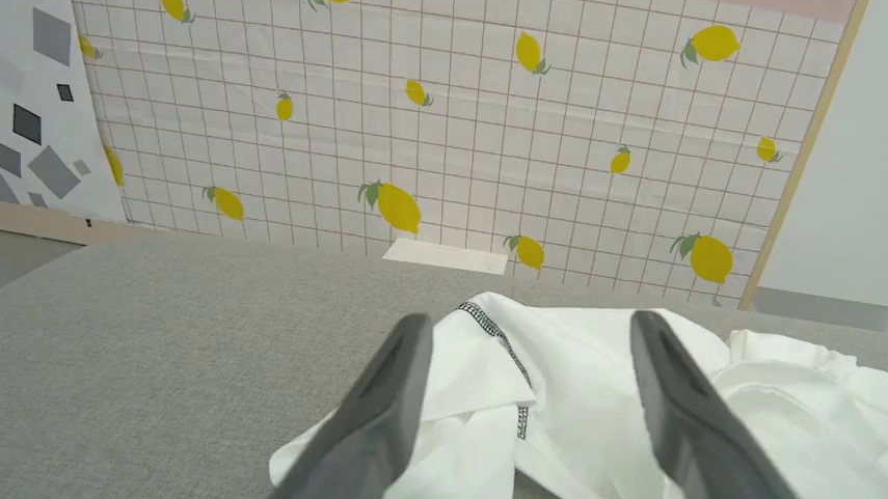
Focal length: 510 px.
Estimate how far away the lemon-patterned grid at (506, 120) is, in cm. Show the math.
Physical span ~ 124.7 cm
Edges: (89, 64), (793, 160)
Apparent span = sqrt((793 - 89)**2 + (160 - 64)**2) = 711 px
Depth = focal length * physical span / apparent span = 510 * 124.7 / 711 = 89.4 cm
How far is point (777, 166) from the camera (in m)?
0.859
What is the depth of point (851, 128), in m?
0.971
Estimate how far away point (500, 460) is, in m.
0.237
